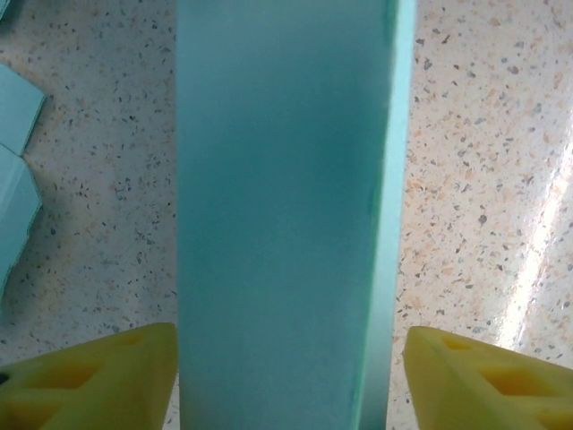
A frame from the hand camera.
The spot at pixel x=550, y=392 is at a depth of 6.1 cm.
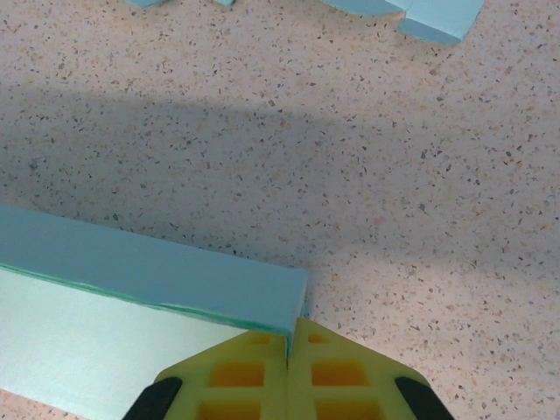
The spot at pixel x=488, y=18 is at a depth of 20.9 cm.
